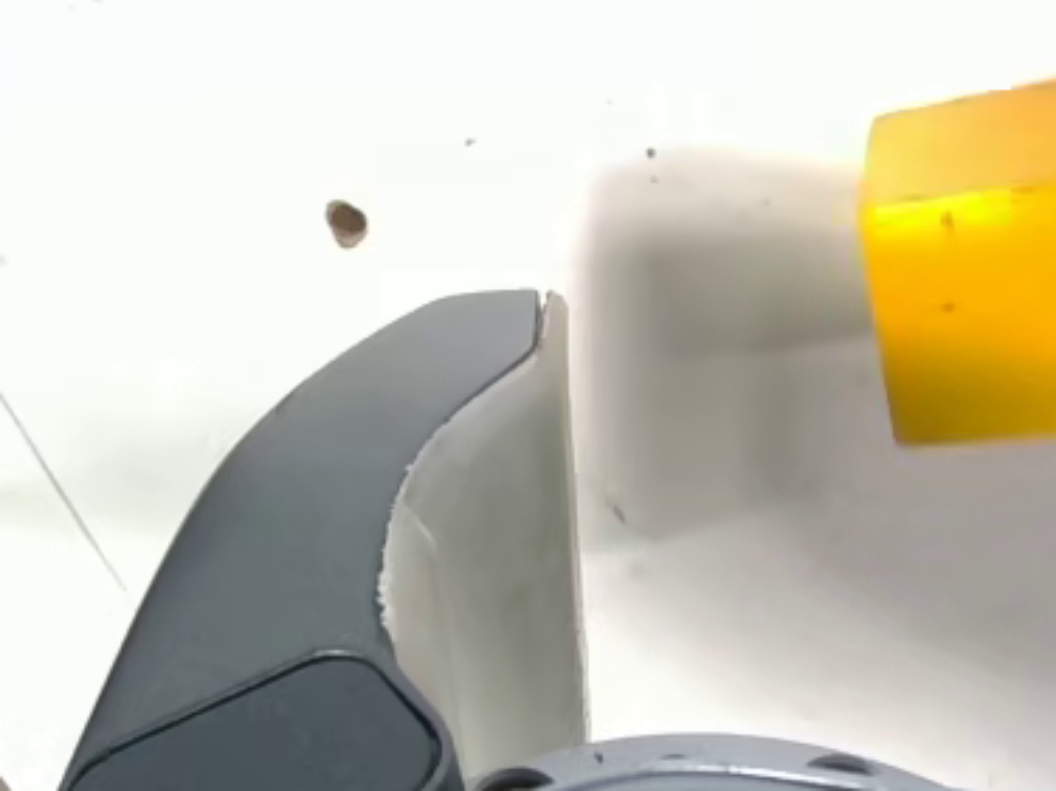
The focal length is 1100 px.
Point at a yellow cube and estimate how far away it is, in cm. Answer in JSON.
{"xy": [1029, 257], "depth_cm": 15.0}
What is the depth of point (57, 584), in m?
0.320
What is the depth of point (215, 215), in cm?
23.3
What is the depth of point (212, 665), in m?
0.076
